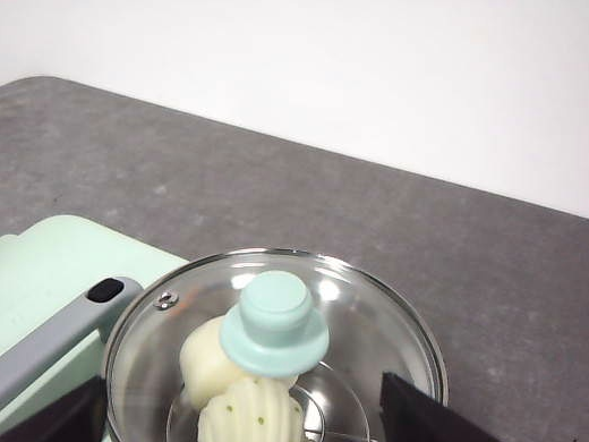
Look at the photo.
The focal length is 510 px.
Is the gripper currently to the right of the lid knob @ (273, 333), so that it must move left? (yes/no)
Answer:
no
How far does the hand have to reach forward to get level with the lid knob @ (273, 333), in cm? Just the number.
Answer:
7.9
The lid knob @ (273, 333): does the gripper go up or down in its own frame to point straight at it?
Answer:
down
